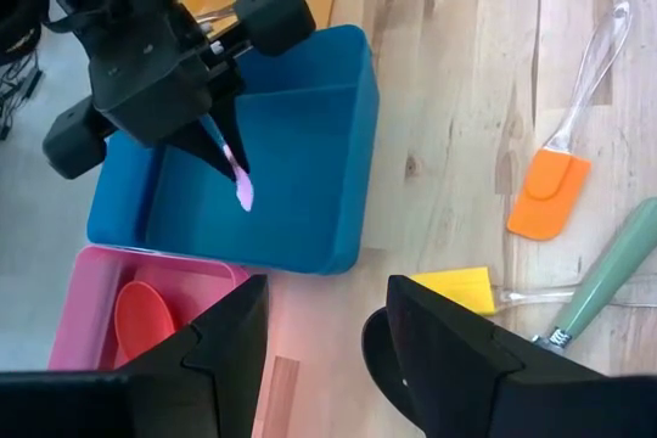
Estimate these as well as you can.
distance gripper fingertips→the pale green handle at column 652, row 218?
about 23.1 centimeters
